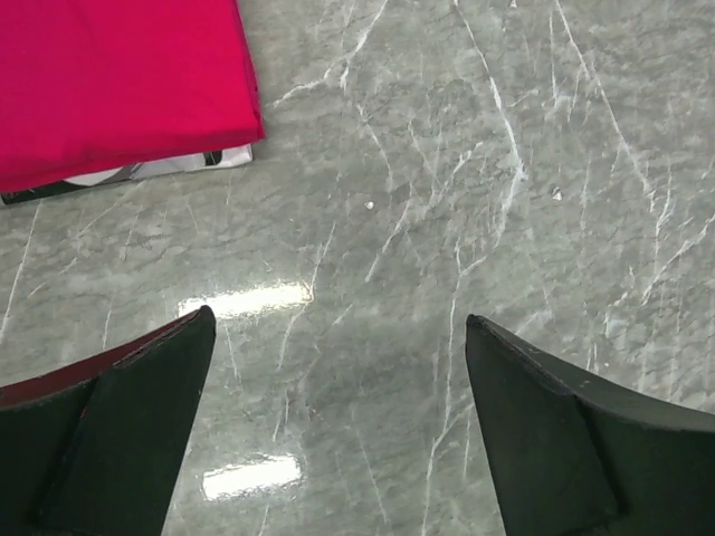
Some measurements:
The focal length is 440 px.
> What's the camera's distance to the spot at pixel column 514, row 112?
Estimated at 0.41 m.
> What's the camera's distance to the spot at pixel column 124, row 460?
Estimated at 0.09 m.
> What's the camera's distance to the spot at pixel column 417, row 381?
Estimated at 0.37 m.
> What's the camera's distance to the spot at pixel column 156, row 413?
Estimated at 0.11 m.
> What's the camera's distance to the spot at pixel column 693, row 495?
Estimated at 0.05 m.
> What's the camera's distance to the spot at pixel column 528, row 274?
Estimated at 0.39 m.
